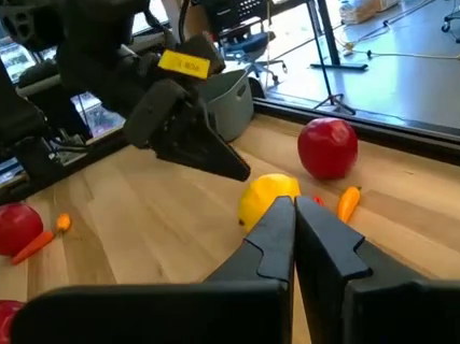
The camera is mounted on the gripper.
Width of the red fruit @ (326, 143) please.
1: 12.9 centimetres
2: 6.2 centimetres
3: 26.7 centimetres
2
